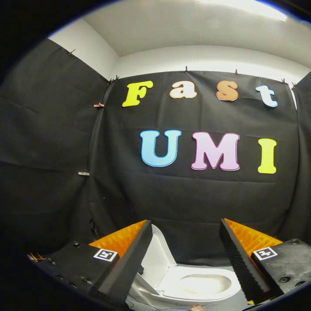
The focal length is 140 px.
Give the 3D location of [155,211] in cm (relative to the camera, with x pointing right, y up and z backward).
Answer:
(-1.9, -47.2, -98.0)

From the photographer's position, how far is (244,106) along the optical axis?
1032 mm

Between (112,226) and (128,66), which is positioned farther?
(128,66)

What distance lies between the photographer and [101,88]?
1457 millimetres

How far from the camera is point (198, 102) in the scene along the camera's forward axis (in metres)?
1.16

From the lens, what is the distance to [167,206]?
961mm

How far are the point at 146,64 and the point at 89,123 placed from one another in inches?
46.74

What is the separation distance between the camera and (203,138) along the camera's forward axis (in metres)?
1.04

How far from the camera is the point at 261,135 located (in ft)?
2.99

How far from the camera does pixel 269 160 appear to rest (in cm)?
83.6

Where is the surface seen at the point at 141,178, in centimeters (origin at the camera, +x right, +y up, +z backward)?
(-10.7, -19.4, -106.0)

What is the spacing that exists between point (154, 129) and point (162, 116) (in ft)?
0.52

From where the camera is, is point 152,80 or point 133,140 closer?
point 133,140

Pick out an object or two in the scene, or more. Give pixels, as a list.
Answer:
- white toilet (205, 293)

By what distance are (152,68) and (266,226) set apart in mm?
2298

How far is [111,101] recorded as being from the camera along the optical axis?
143.2 centimetres

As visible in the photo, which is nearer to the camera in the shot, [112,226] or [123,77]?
[112,226]

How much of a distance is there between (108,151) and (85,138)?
0.28m
